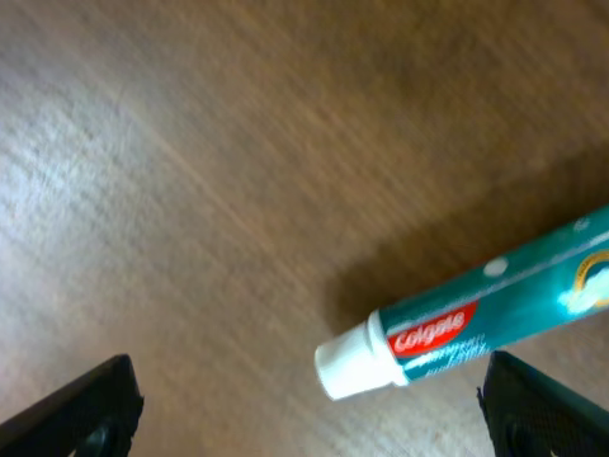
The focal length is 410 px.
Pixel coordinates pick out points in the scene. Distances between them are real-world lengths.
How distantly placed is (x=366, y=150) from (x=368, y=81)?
19 mm

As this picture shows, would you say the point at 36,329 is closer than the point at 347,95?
No

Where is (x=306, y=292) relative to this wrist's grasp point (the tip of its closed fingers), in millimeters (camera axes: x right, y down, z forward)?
(-1, -13, 39)

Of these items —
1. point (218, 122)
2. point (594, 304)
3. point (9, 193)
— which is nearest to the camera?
point (594, 304)

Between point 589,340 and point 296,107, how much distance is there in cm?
11.1

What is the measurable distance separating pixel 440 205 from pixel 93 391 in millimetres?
97

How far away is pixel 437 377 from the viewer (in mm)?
131

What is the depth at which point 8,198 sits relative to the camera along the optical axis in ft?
0.489

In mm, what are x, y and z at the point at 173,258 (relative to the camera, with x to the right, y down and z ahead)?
(-44, 10, 141)

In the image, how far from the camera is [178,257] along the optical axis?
140 millimetres

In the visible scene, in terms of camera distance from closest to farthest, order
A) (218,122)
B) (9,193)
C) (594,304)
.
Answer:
(594,304) < (218,122) < (9,193)

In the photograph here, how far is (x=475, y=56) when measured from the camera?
0.354 feet

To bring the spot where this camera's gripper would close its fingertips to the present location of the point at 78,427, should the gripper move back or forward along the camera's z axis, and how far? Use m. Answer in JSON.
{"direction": "back", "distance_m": 0.022}

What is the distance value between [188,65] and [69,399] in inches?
3.73

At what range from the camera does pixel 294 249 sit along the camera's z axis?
0.131 m

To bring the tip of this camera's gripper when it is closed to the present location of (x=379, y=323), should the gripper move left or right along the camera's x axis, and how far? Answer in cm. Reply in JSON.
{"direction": "right", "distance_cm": 2.0}

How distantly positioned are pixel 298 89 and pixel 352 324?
2.94 inches

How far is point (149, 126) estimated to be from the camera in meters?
0.132

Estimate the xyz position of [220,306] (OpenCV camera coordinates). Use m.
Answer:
(-0.029, 0.027, 0.142)

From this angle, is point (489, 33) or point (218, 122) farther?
point (218, 122)

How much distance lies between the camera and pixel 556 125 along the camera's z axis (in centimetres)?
10.8

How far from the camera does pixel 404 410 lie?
136 millimetres

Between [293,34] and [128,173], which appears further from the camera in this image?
[128,173]

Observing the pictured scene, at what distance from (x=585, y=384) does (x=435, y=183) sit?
77mm

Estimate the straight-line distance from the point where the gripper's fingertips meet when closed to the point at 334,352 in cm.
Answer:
2.5

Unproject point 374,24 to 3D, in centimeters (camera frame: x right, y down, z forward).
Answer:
(1.9, -5.6, 11.1)

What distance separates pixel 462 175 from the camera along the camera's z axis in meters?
0.116
